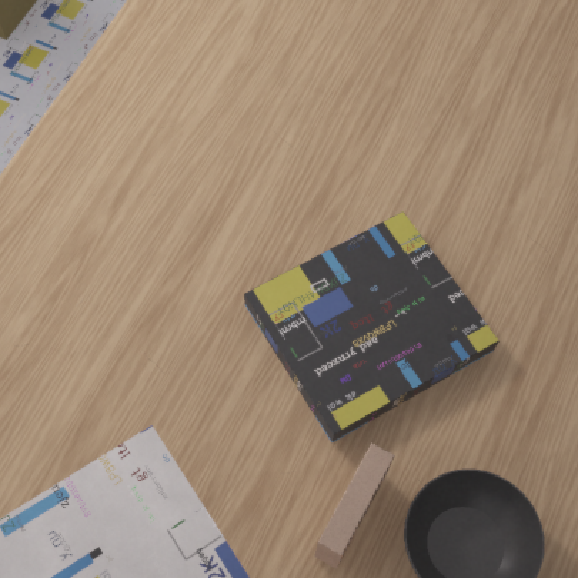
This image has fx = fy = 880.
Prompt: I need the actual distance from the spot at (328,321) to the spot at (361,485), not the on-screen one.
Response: approx. 6.4 inches

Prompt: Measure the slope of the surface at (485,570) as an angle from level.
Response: approx. 2 degrees

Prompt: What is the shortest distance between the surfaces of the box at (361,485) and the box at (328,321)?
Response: approx. 1.2 inches

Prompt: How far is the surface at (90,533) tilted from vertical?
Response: approx. 90 degrees

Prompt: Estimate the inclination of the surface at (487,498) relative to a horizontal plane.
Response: approx. 46 degrees

